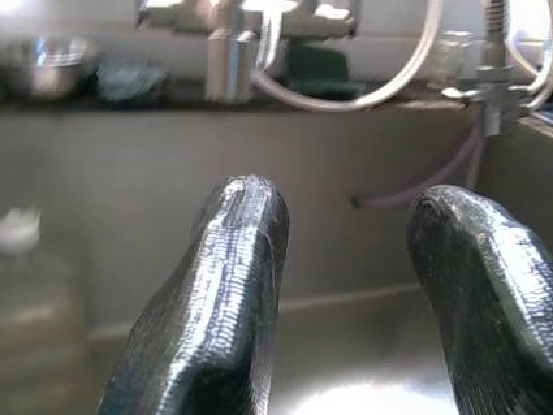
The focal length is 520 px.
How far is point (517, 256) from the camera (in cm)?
6.9
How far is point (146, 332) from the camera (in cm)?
6.1
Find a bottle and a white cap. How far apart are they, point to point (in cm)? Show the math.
Bottle: at (27, 318), depth ≈ 38.1 cm
White cap: at (16, 234), depth ≈ 35.3 cm
Difference across the image ≈ 6.4 cm
Depth difference = 38.1 - 35.3 = 2.8 cm
Straight-line distance = sqrt(difference across the image^2 + depth difference^2) = sqrt(6.4^2 + 2.8^2) = 7.0 cm
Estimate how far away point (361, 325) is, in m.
0.558
